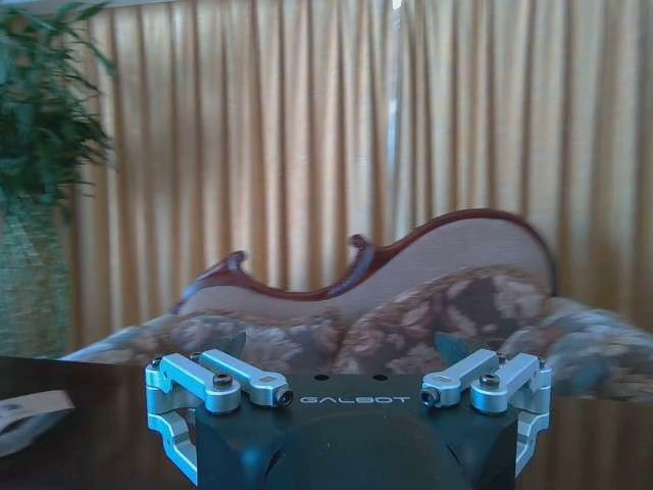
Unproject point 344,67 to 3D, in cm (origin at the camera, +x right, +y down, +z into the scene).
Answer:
(12.5, -101.8, 224.9)

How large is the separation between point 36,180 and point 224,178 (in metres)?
0.95

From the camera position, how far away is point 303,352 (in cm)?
154.7

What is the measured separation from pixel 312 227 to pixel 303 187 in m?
0.24

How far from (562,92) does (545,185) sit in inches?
19.32

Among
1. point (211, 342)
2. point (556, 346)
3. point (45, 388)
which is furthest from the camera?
point (211, 342)

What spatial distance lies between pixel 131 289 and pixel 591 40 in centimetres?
300.2

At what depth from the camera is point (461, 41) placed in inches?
85.16

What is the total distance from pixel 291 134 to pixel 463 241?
1204 millimetres

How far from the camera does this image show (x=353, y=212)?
2.29 meters

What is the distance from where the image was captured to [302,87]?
2.30 metres

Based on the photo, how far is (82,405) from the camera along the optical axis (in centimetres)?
52.3

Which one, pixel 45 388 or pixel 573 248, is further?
pixel 573 248

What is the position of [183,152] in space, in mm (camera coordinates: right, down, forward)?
(-860, -589, 2460)

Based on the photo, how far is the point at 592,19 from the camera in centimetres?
204.1

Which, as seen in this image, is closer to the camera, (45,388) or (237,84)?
(45,388)

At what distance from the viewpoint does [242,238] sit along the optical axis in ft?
7.98

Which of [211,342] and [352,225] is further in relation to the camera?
[352,225]

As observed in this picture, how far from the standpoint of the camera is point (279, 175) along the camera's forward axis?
2361mm

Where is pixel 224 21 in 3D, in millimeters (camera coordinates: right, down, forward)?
(-577, -1341, 2349)

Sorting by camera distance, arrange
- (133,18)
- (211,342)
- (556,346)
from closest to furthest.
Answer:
(556,346) → (211,342) → (133,18)

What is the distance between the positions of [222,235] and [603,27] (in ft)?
7.73

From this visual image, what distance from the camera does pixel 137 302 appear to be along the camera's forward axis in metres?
2.58
